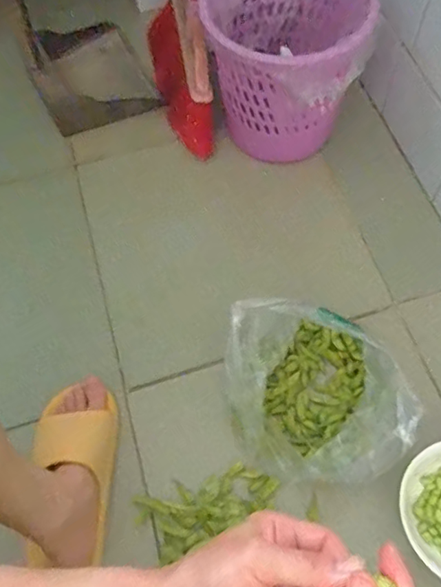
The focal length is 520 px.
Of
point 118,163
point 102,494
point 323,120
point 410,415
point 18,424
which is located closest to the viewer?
point 410,415

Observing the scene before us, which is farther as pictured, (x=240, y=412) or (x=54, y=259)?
(x=54, y=259)

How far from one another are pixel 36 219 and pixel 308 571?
749mm

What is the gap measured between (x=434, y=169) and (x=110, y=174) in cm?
52.3

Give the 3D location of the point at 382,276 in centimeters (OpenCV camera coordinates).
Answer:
(24.0, -2.5, 76.0)

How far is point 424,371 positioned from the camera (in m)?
0.69

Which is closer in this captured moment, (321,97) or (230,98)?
(321,97)

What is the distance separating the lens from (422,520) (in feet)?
1.98

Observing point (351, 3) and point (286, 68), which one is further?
point (351, 3)

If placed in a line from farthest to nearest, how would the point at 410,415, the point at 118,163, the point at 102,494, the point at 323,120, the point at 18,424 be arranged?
the point at 118,163 > the point at 323,120 > the point at 18,424 > the point at 102,494 > the point at 410,415

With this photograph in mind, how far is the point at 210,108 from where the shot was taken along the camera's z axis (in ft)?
2.81

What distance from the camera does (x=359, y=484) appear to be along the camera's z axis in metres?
0.57

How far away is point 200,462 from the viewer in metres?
0.67

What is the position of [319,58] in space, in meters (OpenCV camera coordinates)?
(0.124, -0.295, 0.635)

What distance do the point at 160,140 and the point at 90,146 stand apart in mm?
120

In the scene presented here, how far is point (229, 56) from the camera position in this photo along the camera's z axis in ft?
2.25

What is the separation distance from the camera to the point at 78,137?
89.4 centimetres

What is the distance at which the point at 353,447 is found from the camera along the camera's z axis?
24.31 inches

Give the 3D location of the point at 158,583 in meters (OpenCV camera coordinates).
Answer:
(-0.033, 0.156, 0.286)

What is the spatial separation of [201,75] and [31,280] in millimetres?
416

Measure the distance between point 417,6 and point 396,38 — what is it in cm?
7.0

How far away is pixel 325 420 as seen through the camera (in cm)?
66.1

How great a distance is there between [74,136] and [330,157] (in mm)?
437
